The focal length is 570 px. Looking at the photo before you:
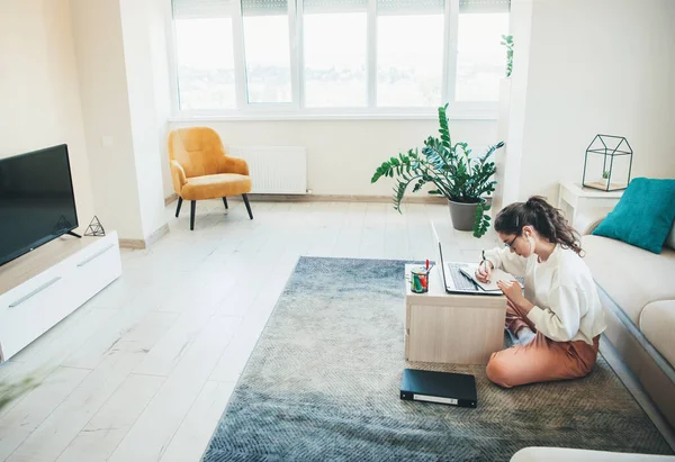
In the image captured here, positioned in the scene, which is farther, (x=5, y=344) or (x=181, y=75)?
(x=181, y=75)

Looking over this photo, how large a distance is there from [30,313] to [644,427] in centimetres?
291

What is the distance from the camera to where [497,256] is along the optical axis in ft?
9.36

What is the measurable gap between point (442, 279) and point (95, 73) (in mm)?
3016

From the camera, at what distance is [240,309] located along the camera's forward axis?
11.1 feet

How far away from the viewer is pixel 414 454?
212 centimetres

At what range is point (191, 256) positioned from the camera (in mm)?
4312

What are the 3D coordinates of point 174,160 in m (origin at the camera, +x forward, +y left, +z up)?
(5.16, 1.48, 0.64)

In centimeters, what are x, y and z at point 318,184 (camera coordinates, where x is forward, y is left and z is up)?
(596, 19, 48)

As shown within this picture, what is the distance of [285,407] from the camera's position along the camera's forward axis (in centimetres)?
240

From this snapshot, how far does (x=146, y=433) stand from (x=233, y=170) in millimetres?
3428

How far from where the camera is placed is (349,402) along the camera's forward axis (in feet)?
8.00

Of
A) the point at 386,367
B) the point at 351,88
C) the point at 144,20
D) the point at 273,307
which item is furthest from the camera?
the point at 351,88

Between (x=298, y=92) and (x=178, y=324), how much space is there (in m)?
3.29

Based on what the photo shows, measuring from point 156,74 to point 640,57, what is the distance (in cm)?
426

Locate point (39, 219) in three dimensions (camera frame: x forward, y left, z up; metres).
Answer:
(3.35, 1.75, 0.07)

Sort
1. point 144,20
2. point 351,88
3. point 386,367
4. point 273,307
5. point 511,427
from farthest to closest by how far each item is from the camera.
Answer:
point 351,88, point 144,20, point 273,307, point 386,367, point 511,427

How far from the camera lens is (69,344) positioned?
2994 mm

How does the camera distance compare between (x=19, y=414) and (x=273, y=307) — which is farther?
(x=273, y=307)

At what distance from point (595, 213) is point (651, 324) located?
1.28 m

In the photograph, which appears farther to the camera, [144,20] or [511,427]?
[144,20]

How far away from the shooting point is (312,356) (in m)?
2.83

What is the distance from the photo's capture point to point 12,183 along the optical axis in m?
3.11
